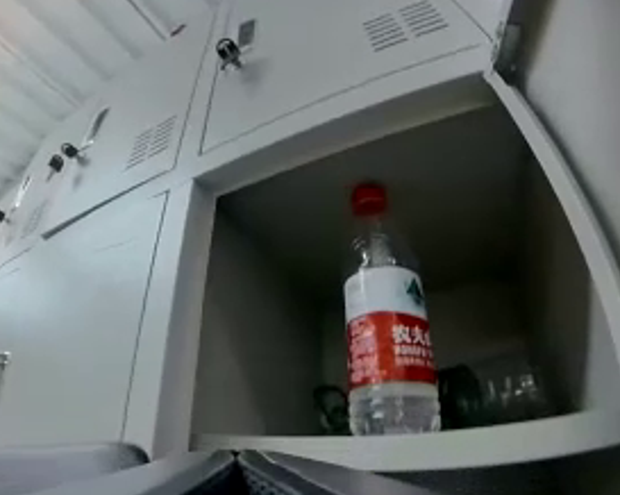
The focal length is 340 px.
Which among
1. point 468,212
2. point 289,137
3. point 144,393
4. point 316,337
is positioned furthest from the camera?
point 316,337

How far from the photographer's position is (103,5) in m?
1.172

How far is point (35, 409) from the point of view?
0.219 m

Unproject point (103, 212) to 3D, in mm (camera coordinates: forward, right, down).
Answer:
(324, -219, -41)

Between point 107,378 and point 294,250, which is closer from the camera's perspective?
point 107,378

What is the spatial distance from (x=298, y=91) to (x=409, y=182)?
5.54 inches

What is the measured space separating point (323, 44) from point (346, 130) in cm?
11.8

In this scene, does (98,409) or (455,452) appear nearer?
(455,452)

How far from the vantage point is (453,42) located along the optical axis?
244mm

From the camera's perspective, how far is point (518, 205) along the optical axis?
38.0cm

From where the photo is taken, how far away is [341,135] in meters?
0.260

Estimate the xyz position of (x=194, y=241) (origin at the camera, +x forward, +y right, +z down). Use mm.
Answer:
(259, -90, -5)

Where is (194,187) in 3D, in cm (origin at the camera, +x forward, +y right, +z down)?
(28.0, -9.8, -5.3)

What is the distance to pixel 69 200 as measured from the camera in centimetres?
38.1

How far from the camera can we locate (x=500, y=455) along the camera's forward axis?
0.500ft

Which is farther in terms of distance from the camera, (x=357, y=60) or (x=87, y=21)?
(x=87, y=21)

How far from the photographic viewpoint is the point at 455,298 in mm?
537

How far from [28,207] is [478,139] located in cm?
64.2

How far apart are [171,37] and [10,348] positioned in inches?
22.44

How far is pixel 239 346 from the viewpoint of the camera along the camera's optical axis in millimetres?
332

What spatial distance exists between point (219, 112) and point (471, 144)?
0.237 m

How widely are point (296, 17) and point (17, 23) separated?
1704 millimetres

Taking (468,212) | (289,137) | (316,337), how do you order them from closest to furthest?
(289,137) < (468,212) < (316,337)
